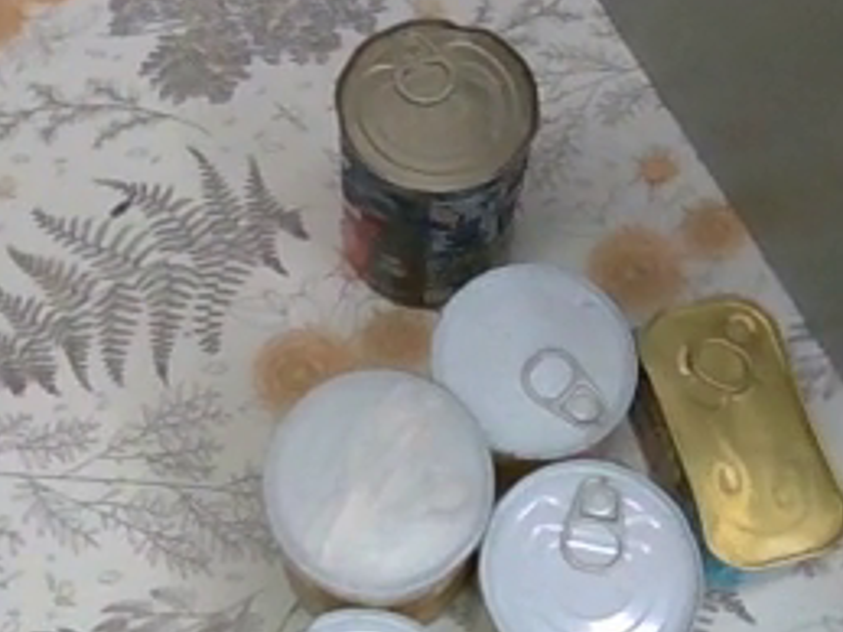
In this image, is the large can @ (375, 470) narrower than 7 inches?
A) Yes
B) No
A
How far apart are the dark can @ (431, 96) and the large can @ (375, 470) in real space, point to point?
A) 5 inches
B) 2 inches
A
